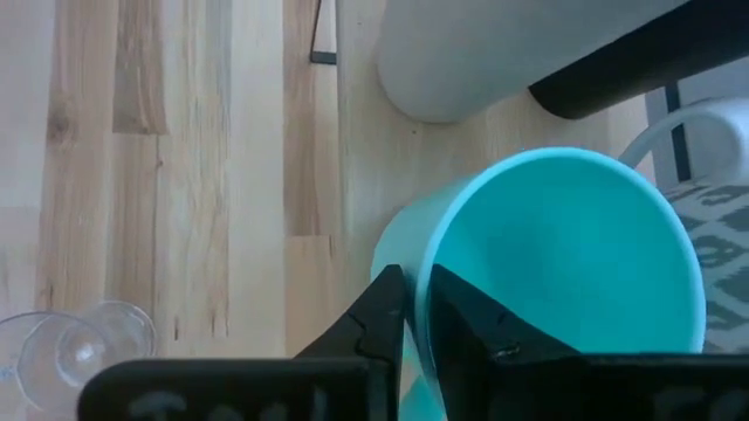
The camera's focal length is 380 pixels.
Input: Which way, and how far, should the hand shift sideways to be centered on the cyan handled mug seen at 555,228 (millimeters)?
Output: I'd say 56 millimeters to the right.
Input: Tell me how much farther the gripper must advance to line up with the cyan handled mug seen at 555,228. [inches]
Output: Around 1.4 inches forward.
